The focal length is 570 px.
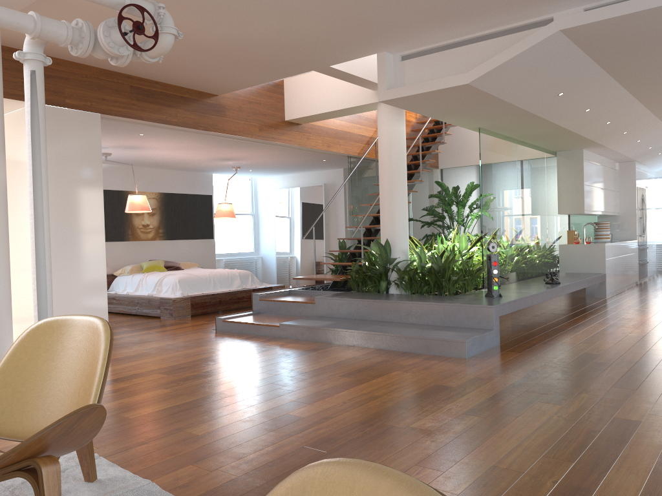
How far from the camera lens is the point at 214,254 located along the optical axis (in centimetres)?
1115

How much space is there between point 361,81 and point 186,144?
2805mm

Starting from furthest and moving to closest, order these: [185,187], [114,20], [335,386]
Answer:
1. [185,187]
2. [335,386]
3. [114,20]

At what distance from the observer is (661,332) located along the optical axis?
5.60 m

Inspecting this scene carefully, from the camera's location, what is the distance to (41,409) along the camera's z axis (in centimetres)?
224

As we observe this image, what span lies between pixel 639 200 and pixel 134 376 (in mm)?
9798

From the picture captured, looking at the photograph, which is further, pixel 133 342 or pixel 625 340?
pixel 133 342

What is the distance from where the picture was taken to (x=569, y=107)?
617 centimetres

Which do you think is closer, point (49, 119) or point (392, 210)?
point (49, 119)

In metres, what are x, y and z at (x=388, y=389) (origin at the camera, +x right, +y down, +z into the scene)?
(0.39, 0.95, 3.86)

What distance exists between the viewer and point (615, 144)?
8.65 meters

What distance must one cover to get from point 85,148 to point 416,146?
5.53 m

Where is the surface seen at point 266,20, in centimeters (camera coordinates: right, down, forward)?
(-50, -174, 438)

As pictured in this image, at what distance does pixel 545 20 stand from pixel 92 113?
4.04m

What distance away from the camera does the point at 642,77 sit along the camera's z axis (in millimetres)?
5697

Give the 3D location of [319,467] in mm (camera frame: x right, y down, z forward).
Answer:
(-16, 302, 786)

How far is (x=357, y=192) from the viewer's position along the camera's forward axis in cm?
895

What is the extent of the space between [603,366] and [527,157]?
168 inches

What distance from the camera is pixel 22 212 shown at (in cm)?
517

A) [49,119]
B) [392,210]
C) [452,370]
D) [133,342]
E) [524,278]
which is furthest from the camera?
[524,278]

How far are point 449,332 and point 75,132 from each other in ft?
12.6

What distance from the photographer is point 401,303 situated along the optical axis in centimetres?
577
